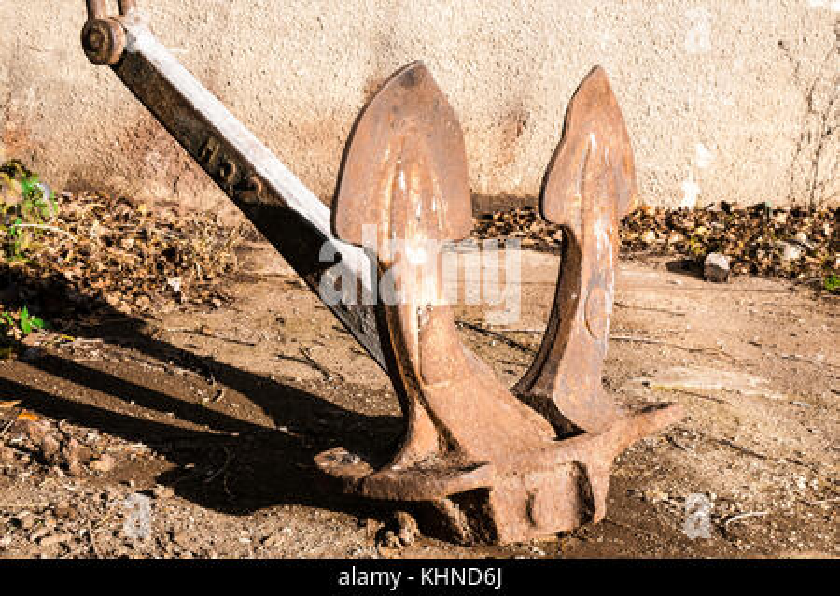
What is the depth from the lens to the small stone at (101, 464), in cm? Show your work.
Opposite edges: (89, 463), (116, 463)
Real span across the view ~ 7.7 cm
Apparent span = 116 - 89 = 27 px
Focal length ~ 1070 px
Distance = focal length * real span / apparent span = 1070 * 7.7 / 27 = 305.1 cm
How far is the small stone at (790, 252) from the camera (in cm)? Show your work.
Opposite edges: (779, 252), (803, 252)
Real span across the view ~ 11.7 cm
Apparent span = 803 - 779 = 24 px
Distance = focal length * real span / apparent span = 1070 * 11.7 / 24 = 521.6 cm
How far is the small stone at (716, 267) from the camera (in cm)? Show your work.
Opposite edges: (716, 252), (716, 282)
Real span across the view ~ 14.4 cm
Apparent span = 282 - 252 = 30 px
Distance = focal length * real span / apparent span = 1070 * 14.4 / 30 = 513.6 cm
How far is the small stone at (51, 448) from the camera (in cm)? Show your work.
Opposite edges: (50, 435), (50, 463)
Real span across the view ~ 7.9 cm
Apparent span = 463 - 435 = 28 px
Distance = focal length * real span / apparent span = 1070 * 7.9 / 28 = 301.9 cm
